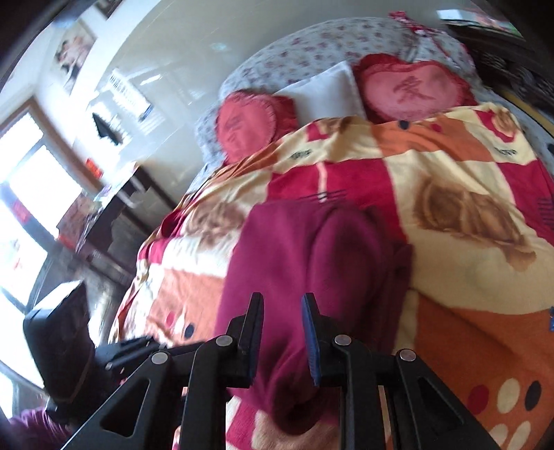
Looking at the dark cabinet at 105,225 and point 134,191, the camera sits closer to the dark cabinet at 105,225.
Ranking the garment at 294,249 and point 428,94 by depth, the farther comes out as point 428,94.
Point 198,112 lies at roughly 113.6 cm from the camera.
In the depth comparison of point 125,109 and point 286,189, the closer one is point 286,189.
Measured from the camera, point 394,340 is 17.0 cm away.
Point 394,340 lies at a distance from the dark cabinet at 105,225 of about 180.2 cm.
